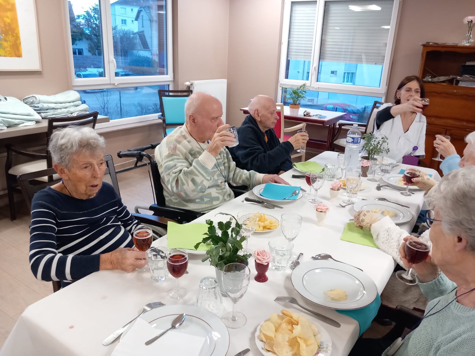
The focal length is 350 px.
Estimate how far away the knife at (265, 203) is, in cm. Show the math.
Edge pixels: (244, 198), (281, 208)
Real span parallel to the image plane ≈ 20.2 cm
Apparent span = √((281 − 244)² + (208 − 198)²) = 38 px
Depth = focal length × real span ÷ apparent span = 350 × 20.2 ÷ 38 = 186.1 cm
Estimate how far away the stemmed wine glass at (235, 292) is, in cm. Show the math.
Edge pixels: (235, 262), (235, 328)
Real span parallel to the image plane ≈ 18.1 cm
Apparent span = 328 − 262 = 66 px
Depth = focal length × real span ÷ apparent span = 350 × 18.1 ÷ 66 = 96.0 cm
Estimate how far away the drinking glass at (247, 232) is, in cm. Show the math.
Edge pixels: (247, 213), (247, 252)
Real span parallel to the image plane ≈ 15.4 cm
Apparent span = 252 − 213 = 39 px
Depth = focal length × real span ÷ apparent span = 350 × 15.4 ÷ 39 = 138.2 cm
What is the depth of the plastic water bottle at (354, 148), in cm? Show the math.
Edge pixels: (353, 124), (352, 171)
Real span parallel to the image plane ≈ 34.3 cm
Apparent span = √((353 − 352)² + (171 − 124)²) = 47 px
Depth = focal length × real span ÷ apparent span = 350 × 34.3 ÷ 47 = 255.4 cm
